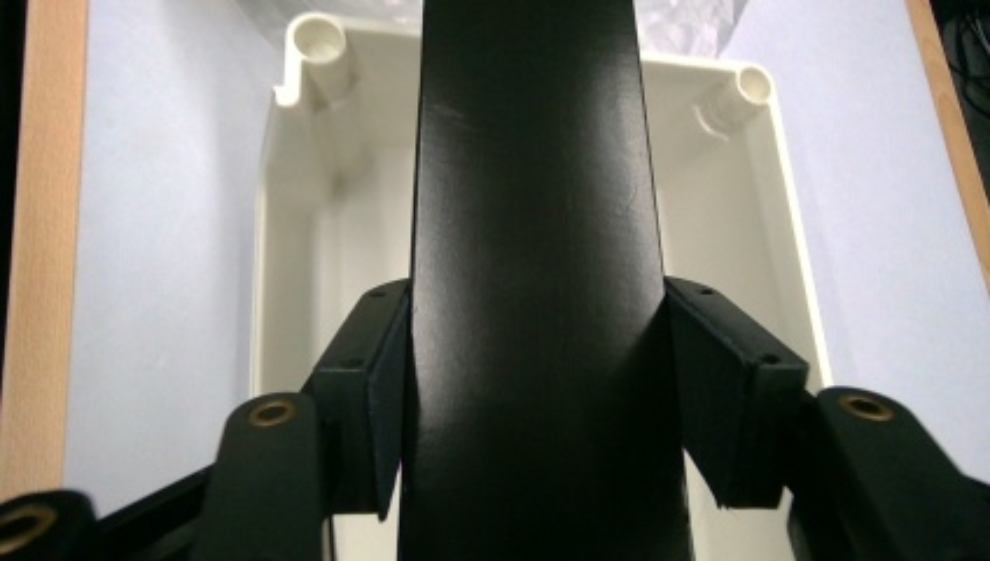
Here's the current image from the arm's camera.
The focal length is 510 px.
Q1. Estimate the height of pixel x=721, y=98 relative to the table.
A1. 7 centimeters

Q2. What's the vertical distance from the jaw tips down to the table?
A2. 13 centimeters

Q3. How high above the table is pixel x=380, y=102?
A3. 4 centimeters

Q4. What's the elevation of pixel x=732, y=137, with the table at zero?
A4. 6 centimeters

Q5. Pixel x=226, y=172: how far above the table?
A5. 0 centimeters

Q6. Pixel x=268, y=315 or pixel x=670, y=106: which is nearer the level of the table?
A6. pixel x=268, y=315

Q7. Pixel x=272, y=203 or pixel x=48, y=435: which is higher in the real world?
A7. pixel x=272, y=203

